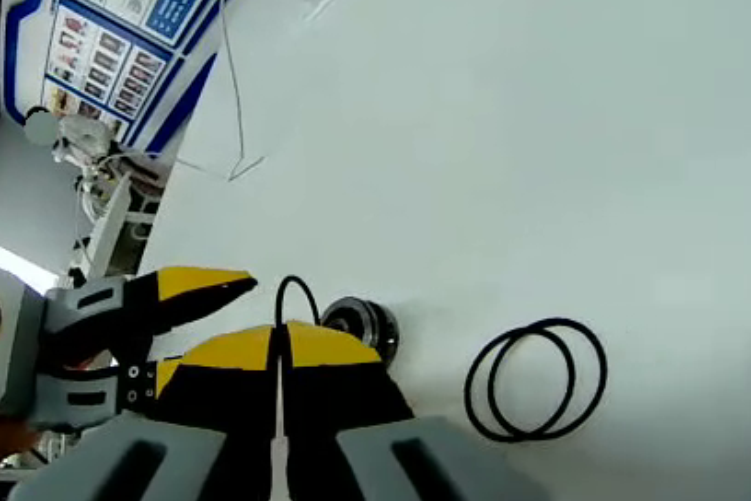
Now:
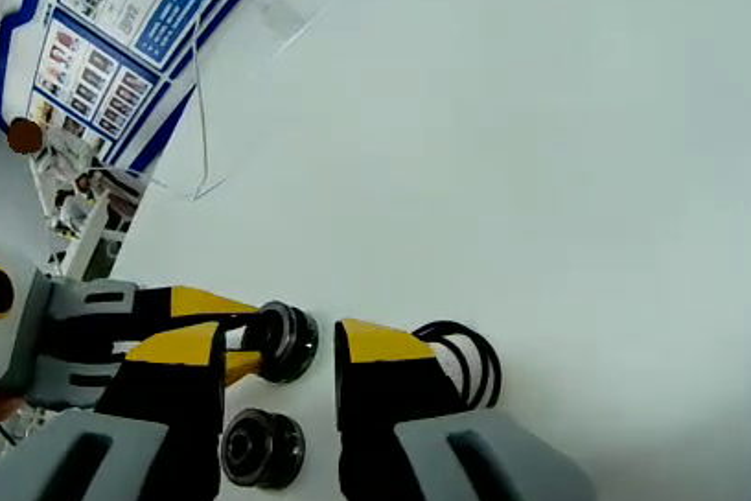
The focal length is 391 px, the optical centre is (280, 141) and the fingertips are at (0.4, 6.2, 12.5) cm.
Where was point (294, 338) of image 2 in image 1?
[377, 336]
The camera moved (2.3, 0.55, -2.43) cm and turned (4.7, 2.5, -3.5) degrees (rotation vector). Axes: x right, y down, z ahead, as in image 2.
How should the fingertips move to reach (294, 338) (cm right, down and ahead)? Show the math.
Same point in image 1: (377, 336)
Lens distortion: too large to triangulate
Depth ~ 16.8 cm
Right of the camera ~ 0.7 cm
Down from the camera ~ 9.3 cm
Offset = (right, down, depth) - fingertips = (0.7, 9.3, 16.8) - (0.4, 6.2, 12.5) = (0.3, 3.1, 4.3) cm
Would the fingertips close on that exact spot? no
